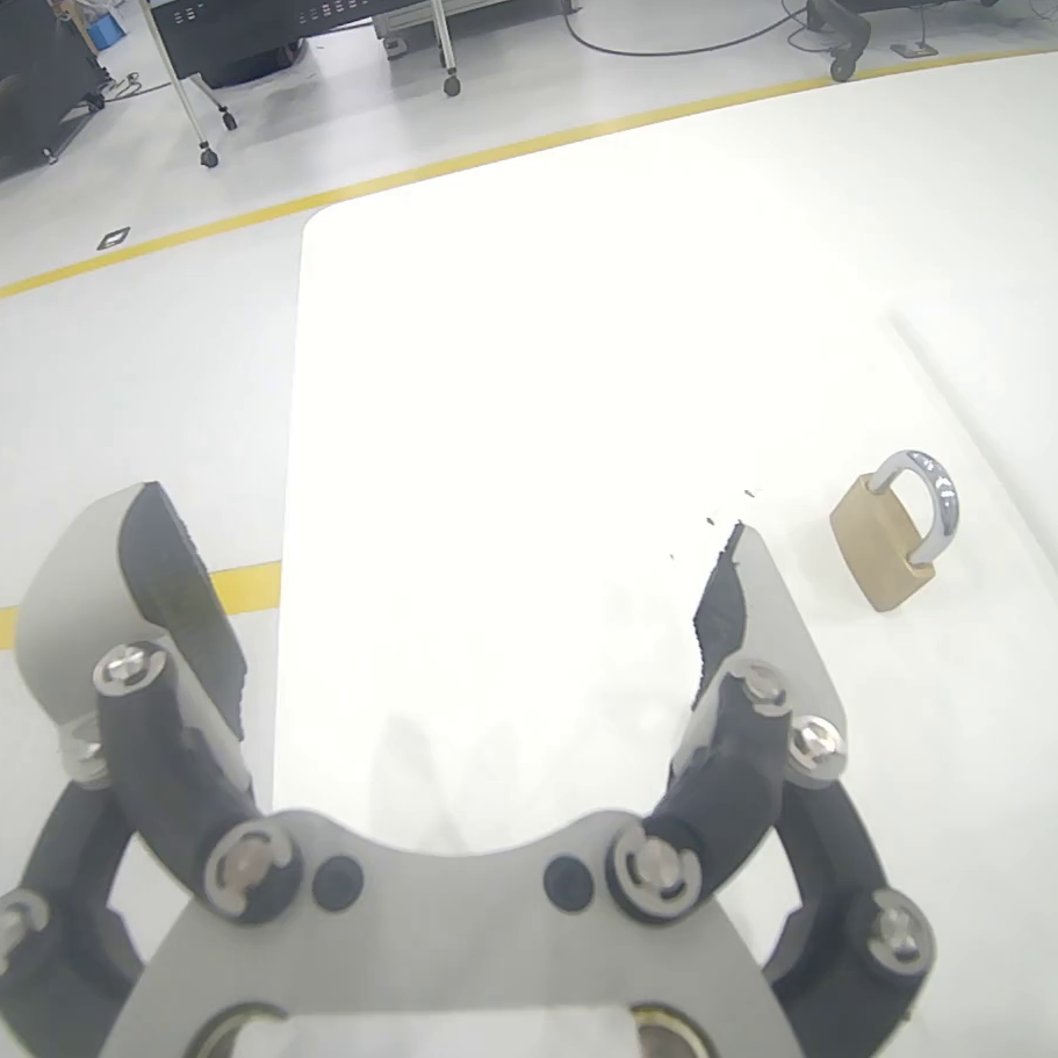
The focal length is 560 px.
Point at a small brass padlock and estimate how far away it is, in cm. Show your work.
Pixel: (886, 556)
Edge pixels: (866, 473), (932, 576)
Size in the image = sqrt((932 - 866)^2 + (576 - 473)^2) = 122 px
Real size: about 4.2 cm
Distance = focal length * real size / size in the image = 560 * 4.2 / 122 = 19.3 cm
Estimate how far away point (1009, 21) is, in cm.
169.9
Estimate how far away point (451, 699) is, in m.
0.228
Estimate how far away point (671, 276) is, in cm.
33.6
